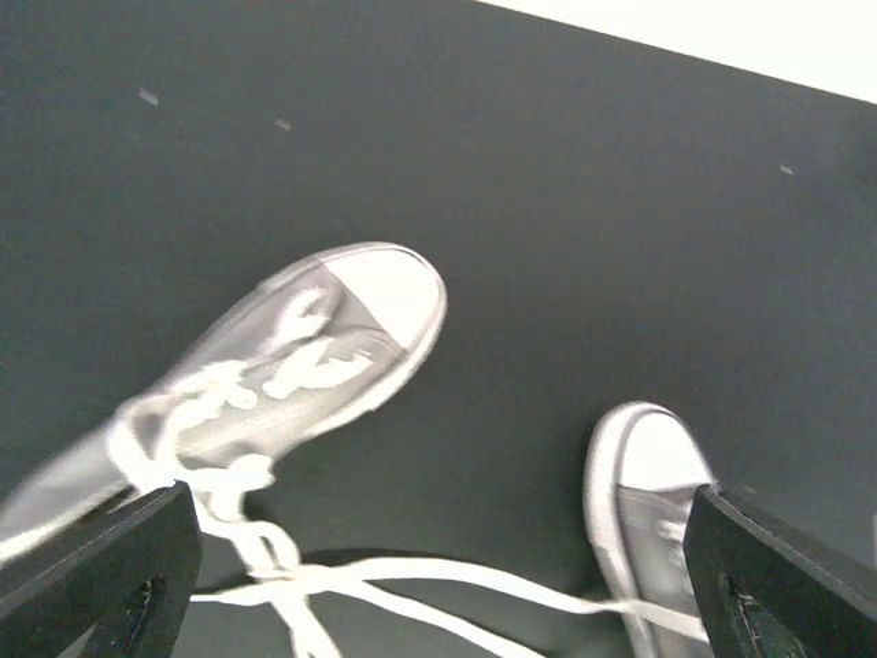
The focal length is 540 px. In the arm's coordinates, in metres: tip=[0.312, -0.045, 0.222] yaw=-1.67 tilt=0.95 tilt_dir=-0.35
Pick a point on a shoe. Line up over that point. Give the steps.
Shoe: pixel (647, 466)
Where the gripper would land: (315, 569)
Offset right in the image ≈ 0.187 m
Offset up in the image ≈ 0.060 m
Image right, in the arm's axes = (cos(yaw), sin(yaw)) = (cos(-1.67), sin(-1.67)) = (-0.099, -0.995)
Image up, in the arm's axes = (-sin(yaw), cos(yaw)) = (0.995, -0.099)
Move = offset right × image right + offset up × image up = 0.187 × (-0.099, -0.995) + 0.060 × (0.995, -0.099) = (0.041, -0.192) m
New position = tip + move = (0.312, -0.045) + (0.041, -0.192) = (0.353, -0.237) m
Length of the move = √(0.041² + (-0.192)²) = 0.196 m
Already lined up (within 0.02 m)? 0.196 ≥ 0.02, so no
